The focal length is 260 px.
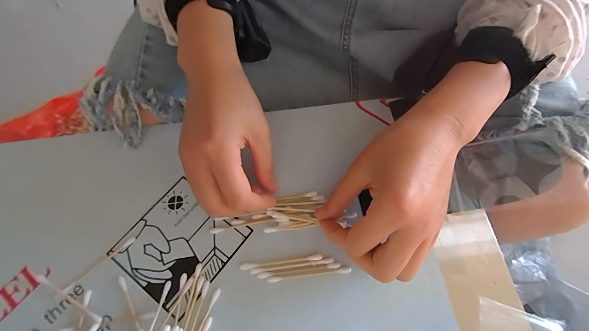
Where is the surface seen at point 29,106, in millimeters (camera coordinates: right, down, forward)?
(-1216, -270, 1191)

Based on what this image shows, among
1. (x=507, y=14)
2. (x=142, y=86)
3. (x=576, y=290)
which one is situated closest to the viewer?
(x=507, y=14)

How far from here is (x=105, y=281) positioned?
0.222m

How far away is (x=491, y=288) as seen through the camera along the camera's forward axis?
0.727ft

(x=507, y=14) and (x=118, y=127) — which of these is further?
(x=118, y=127)

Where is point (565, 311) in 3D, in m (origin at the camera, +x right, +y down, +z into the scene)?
(0.576, 0.311, 0.553)

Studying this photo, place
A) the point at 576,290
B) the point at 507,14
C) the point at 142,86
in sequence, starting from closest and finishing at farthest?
1. the point at 507,14
2. the point at 142,86
3. the point at 576,290

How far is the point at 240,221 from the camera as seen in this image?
0.770 ft

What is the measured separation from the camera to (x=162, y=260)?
228 mm

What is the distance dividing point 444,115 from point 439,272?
137 millimetres

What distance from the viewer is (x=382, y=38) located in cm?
27.6

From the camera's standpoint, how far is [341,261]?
22.7 cm

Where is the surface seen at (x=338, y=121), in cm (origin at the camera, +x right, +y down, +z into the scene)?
(4.9, -4.8, 28.6)

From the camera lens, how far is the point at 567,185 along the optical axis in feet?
0.726

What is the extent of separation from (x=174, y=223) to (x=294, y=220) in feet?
0.363

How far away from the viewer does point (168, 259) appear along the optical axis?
22.8 cm

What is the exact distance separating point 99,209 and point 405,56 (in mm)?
413

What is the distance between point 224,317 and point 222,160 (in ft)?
0.427

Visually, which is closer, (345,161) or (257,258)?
(257,258)

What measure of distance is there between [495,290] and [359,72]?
0.262 metres

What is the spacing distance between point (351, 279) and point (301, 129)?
0.155 meters

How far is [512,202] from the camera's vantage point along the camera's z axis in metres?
0.234

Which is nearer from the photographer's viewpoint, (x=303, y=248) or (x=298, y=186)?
(x=303, y=248)
